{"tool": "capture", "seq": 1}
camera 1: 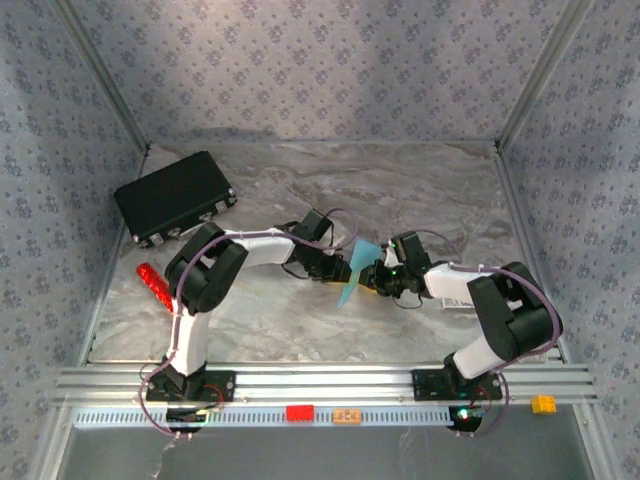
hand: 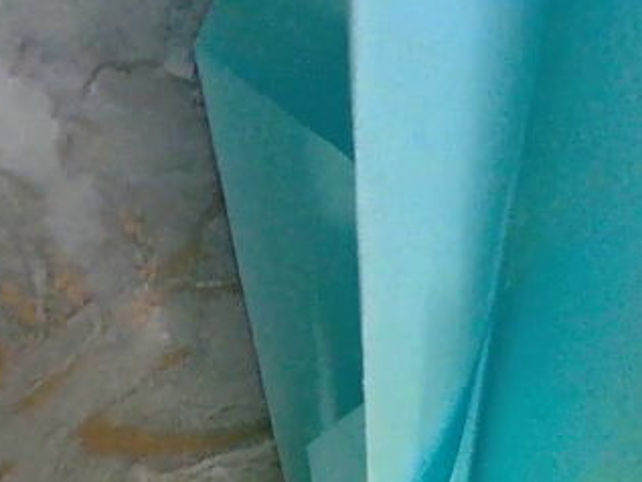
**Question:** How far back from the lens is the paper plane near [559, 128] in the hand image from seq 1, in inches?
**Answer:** Around 3.0 inches

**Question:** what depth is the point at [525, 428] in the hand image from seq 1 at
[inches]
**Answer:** Around 3.3 inches

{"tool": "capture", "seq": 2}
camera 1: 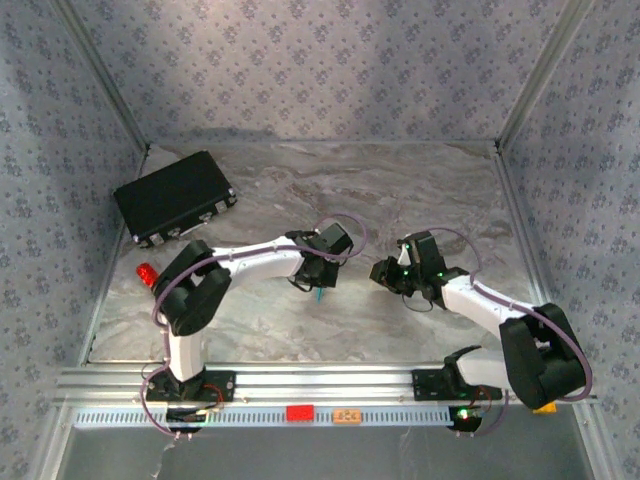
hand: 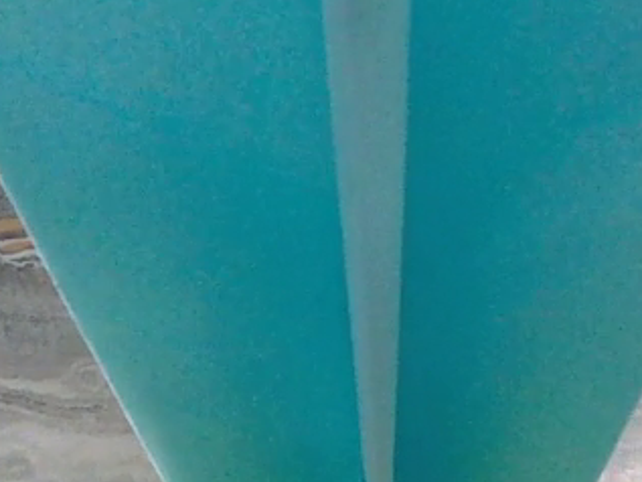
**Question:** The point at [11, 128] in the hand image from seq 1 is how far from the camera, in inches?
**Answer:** Around 2.5 inches

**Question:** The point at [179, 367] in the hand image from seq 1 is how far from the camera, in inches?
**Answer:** Around 3.0 inches

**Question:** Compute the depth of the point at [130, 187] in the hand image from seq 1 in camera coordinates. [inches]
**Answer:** Around 2.7 inches

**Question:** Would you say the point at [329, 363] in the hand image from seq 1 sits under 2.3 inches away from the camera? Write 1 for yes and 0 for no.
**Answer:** 0

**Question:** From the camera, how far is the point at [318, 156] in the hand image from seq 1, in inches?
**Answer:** Around 2.9 inches

